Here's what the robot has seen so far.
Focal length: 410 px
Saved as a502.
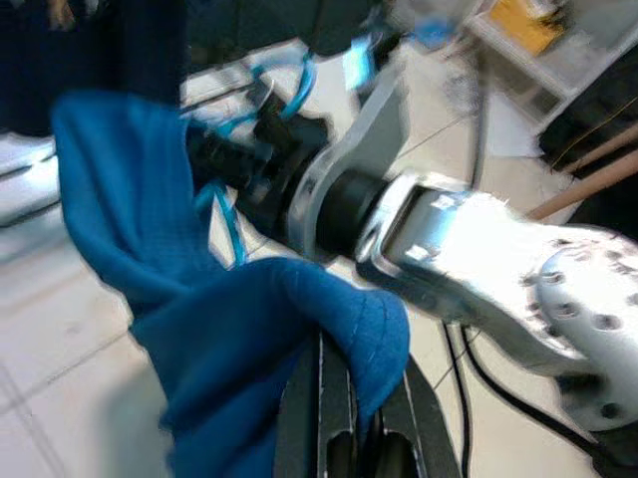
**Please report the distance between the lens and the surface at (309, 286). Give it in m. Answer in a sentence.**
The camera is 0.092 m from the surface at (309, 286).

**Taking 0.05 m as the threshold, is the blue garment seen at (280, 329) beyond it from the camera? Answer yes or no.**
Yes.

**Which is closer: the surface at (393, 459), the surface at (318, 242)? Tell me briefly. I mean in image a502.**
The surface at (393, 459), by the look of it.

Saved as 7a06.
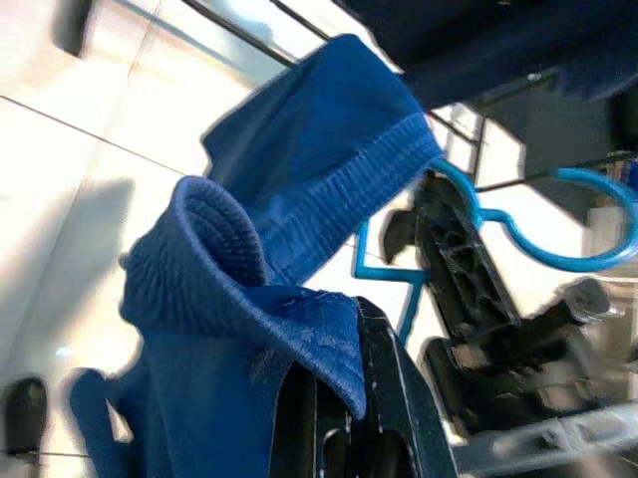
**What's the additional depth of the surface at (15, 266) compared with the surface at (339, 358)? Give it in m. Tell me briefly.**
Roughly 0.602 m farther from the camera.

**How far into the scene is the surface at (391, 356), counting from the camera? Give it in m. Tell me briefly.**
Maybe 0.078 m.

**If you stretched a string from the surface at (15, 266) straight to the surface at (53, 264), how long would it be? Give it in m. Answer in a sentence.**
My estimate is 0.053 m.

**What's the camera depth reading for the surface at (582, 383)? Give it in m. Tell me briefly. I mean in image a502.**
0.173 m from the camera.

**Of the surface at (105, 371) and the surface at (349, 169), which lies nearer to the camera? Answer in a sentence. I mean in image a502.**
The surface at (349, 169) is in front.

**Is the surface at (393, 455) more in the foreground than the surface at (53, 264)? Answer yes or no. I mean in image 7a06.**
Yes.

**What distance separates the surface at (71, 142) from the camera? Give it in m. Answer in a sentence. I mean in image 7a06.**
The surface at (71, 142) sits about 0.730 m away.

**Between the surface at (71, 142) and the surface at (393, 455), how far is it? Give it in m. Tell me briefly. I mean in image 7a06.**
Straight line: 0.840 m.

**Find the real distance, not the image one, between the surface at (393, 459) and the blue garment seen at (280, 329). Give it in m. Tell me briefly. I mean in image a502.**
Roughly 0.048 m in a straight line.

